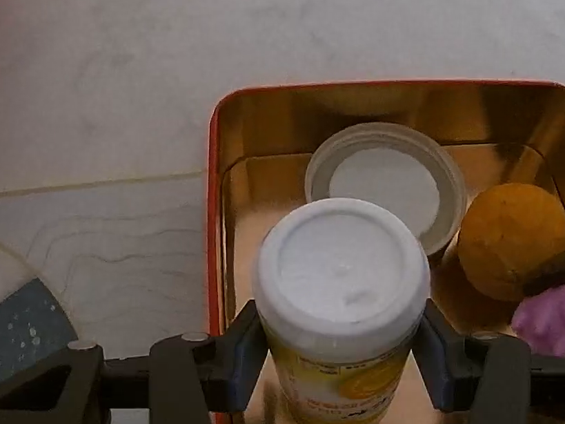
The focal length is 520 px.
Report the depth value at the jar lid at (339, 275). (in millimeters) Looks like 120 millimeters.
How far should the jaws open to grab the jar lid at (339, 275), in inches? Something like 1.6 inches.
